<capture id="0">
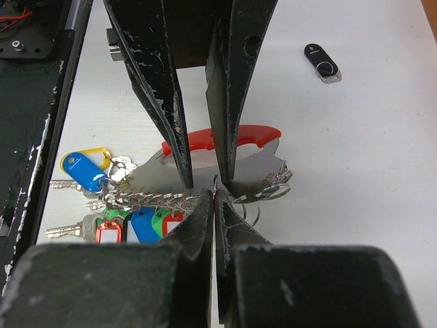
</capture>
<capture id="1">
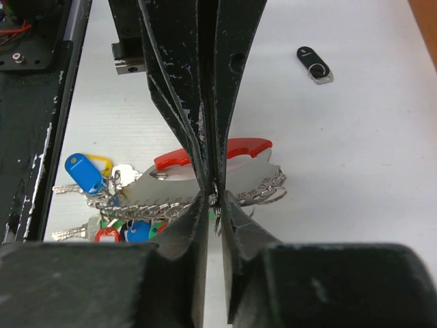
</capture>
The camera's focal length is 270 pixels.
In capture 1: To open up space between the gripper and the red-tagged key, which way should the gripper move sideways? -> right
